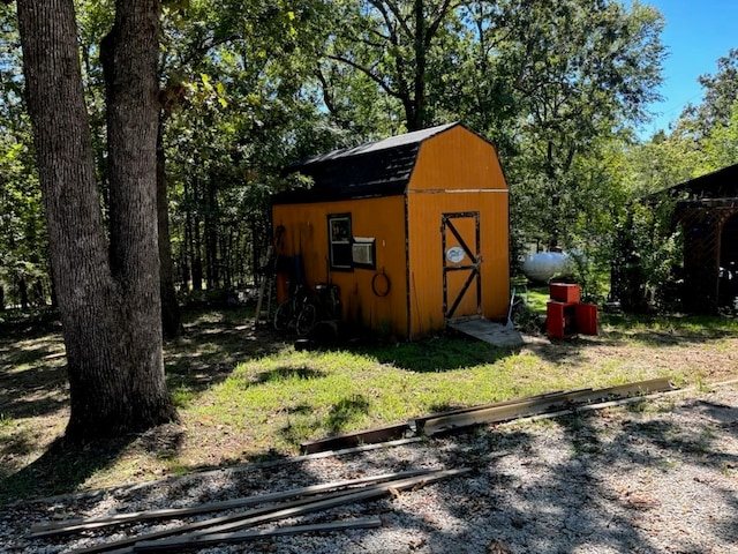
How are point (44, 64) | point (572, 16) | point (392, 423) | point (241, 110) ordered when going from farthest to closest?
point (572, 16) → point (241, 110) → point (392, 423) → point (44, 64)

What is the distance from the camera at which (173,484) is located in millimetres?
4059

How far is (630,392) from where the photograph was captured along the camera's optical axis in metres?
6.03

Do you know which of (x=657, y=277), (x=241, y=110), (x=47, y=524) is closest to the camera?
(x=47, y=524)

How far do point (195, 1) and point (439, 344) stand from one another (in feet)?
24.9

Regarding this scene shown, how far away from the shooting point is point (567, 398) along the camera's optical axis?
18.7ft

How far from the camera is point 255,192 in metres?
12.0

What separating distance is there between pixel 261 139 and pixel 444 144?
5034mm

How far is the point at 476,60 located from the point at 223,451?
13.8m

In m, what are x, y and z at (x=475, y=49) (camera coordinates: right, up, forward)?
(3.14, 6.70, 16.28)

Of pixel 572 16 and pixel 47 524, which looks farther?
pixel 572 16

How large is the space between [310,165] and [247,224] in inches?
191

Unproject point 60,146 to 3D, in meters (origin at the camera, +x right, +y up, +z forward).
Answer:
(-2.53, 1.07, 4.54)

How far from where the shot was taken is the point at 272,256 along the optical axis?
11633 millimetres

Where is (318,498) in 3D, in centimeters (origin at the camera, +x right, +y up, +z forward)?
(-34, -148, 370)

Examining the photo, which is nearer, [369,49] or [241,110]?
[241,110]

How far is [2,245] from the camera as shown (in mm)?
12945

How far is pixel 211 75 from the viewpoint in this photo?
1027 cm

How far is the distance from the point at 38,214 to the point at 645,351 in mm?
13641

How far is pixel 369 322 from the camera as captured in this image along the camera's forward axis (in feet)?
31.9

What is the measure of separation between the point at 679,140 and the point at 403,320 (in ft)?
107

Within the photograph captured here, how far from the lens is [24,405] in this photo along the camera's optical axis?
6.54 metres

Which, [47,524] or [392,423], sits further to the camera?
[392,423]
